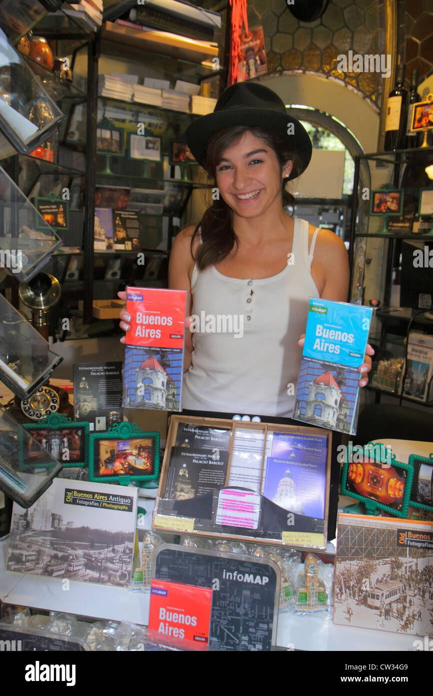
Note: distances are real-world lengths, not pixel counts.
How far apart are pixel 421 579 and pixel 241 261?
1.07 meters

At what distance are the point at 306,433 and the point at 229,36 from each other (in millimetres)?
4246

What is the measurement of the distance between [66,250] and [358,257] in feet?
7.83

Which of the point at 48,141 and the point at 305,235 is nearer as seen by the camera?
the point at 305,235

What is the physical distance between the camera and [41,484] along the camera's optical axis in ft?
3.86

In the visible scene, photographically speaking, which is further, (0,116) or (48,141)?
(48,141)

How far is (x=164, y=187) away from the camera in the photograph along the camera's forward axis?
4.71m

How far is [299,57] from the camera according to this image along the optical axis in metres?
4.48

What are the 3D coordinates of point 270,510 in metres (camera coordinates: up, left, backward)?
(-0.37, -0.12, -1.22)

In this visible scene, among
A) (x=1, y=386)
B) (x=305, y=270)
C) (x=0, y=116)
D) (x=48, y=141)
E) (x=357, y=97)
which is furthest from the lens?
(x=357, y=97)

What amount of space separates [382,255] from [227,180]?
3209 mm

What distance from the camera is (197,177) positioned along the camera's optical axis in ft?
15.7

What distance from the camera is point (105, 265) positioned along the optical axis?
4.39 m

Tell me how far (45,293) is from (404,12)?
3903mm

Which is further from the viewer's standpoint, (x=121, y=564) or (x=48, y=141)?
(x=48, y=141)

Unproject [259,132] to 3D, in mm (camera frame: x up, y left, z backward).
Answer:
(659, -131, -1665)

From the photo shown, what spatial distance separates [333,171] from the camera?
4.75 metres

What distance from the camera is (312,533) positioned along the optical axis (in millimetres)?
1191

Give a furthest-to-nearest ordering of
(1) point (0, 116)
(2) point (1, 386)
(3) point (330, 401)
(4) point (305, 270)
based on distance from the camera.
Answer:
(2) point (1, 386) > (4) point (305, 270) > (3) point (330, 401) > (1) point (0, 116)

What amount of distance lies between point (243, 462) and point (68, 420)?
1.68ft

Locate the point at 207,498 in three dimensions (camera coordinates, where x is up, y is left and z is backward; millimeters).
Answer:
(-345, 20, -1247)

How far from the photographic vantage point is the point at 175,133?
462 cm

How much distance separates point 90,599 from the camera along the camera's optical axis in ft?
4.18
